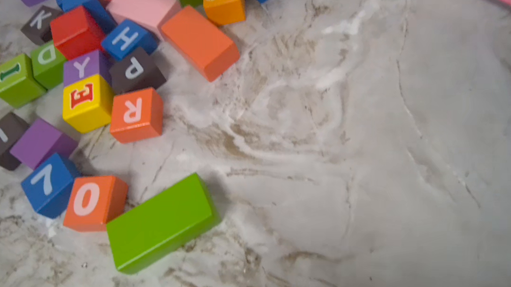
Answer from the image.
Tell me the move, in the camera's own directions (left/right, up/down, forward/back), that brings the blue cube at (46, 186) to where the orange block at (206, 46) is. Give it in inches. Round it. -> Right: 4 inches / up: 4 inches / forward: 1 inch.
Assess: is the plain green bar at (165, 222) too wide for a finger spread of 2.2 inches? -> No.
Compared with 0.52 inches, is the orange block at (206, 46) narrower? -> No.
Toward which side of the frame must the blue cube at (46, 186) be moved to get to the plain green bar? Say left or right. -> Right.
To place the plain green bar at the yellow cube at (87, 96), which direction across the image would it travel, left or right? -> Left.
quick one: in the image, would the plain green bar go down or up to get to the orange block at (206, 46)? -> Up.
